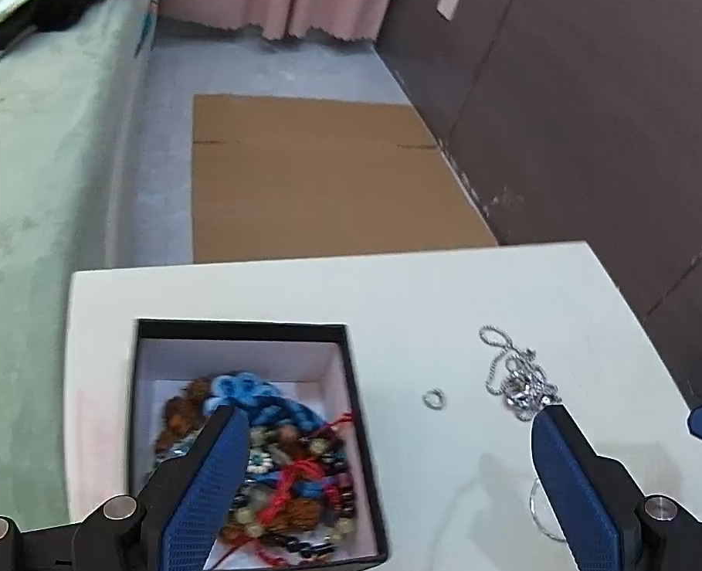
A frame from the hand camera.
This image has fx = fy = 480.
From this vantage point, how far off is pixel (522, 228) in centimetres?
100.9 centimetres.
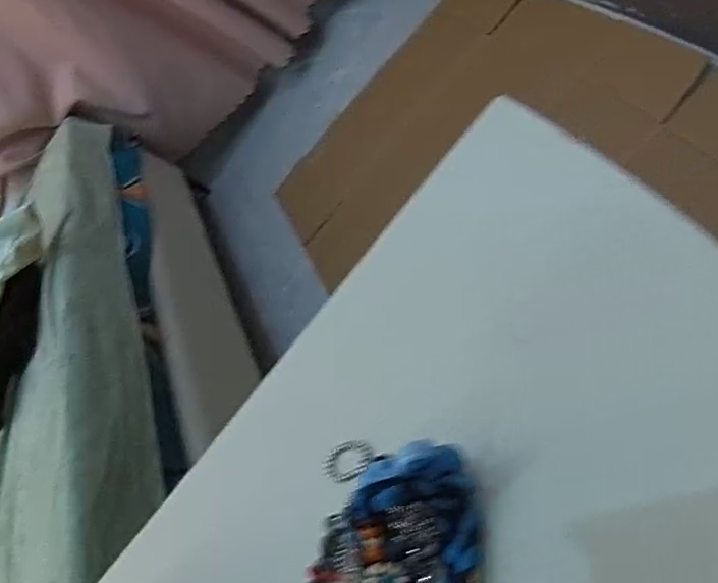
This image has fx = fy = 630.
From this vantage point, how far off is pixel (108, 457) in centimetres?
56.3 centimetres.
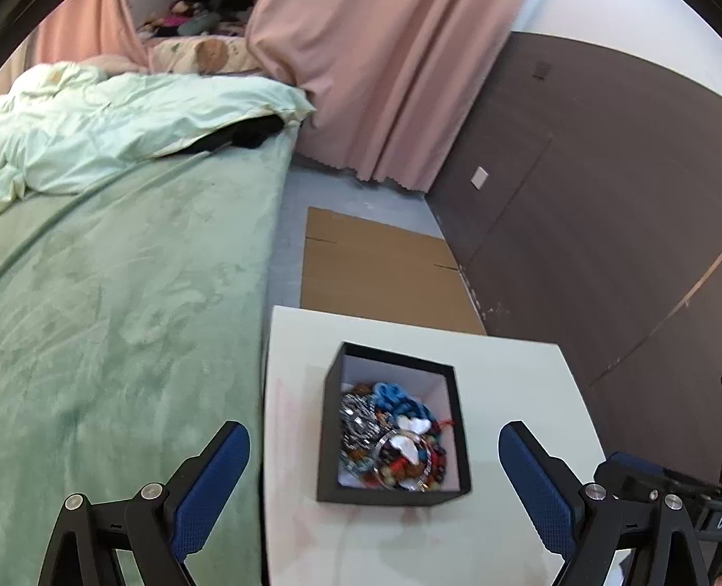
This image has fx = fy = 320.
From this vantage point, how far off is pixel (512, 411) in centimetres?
32.6 centimetres.
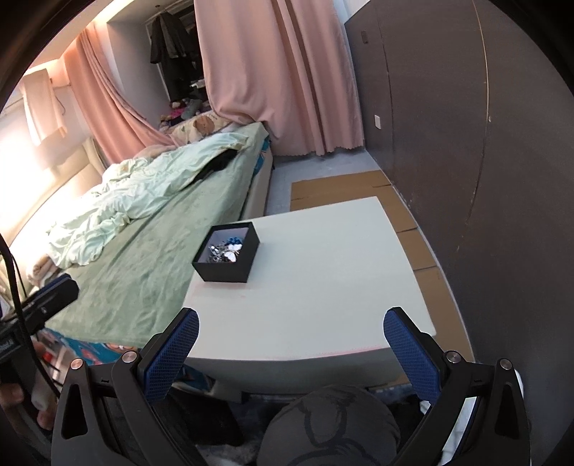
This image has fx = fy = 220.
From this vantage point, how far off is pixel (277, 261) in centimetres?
43.5 centimetres.
